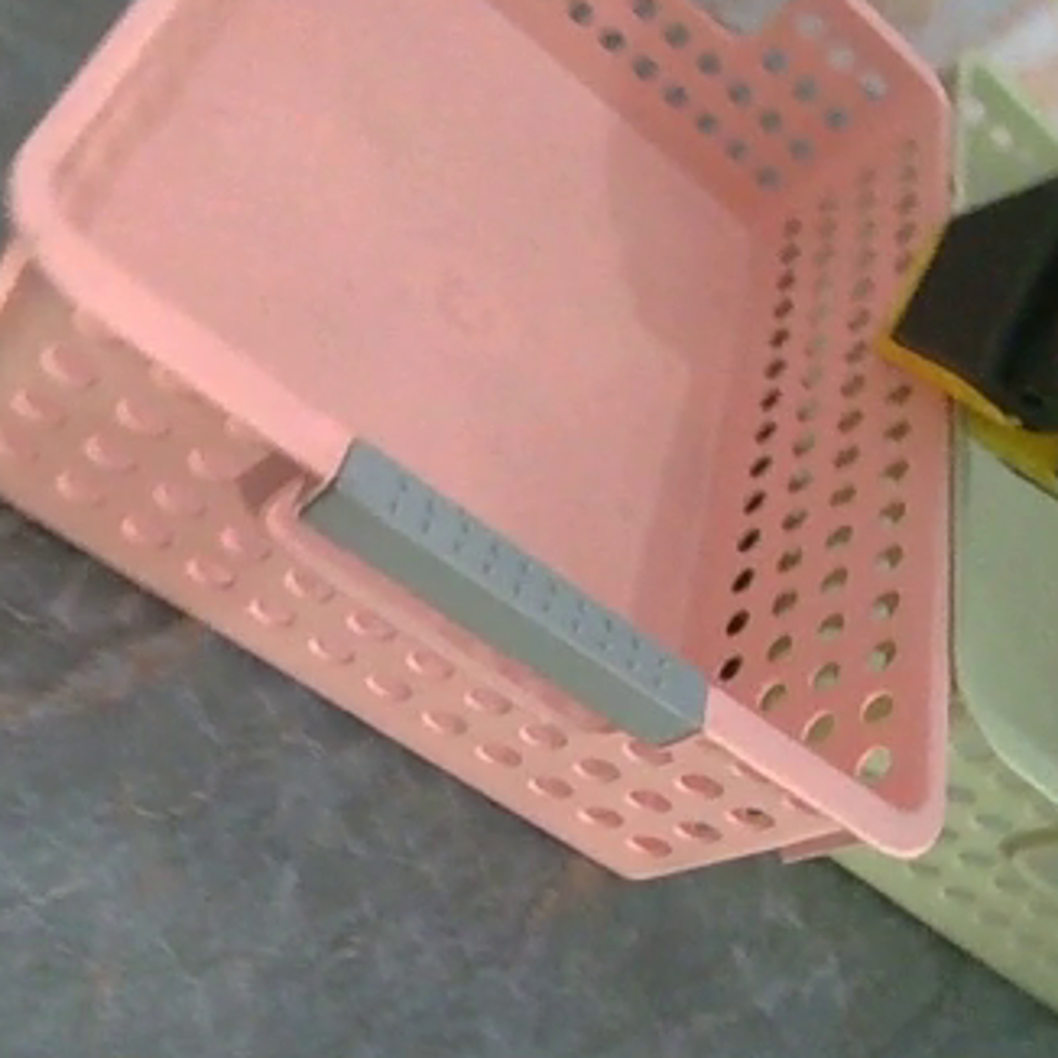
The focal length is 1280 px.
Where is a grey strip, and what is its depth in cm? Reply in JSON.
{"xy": [374, 507], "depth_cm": 20.1}
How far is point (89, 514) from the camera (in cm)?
24.0
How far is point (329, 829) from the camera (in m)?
0.270
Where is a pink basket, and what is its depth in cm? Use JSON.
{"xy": [439, 296], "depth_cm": 35.2}
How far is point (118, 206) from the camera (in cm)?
30.0
